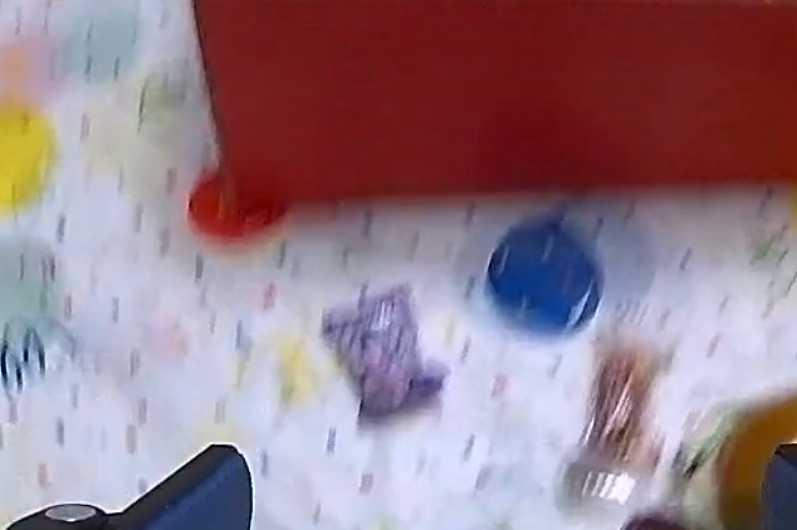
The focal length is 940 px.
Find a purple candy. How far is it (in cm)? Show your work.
Position in the image: (375, 335)
Opposite edges: (345, 371), (418, 340)
Size in pixels = √((418 - 345)² + (371 - 340)²) = 79 px
True size ≈ 2.5 cm
Depth = focal length × true size / size in pixels = 940 × 2.5 / 79 = 29.7 cm
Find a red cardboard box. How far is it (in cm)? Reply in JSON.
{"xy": [340, 97], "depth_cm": 27.1}
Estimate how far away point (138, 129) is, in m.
0.334
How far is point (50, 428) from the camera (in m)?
0.268
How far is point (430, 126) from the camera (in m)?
0.287
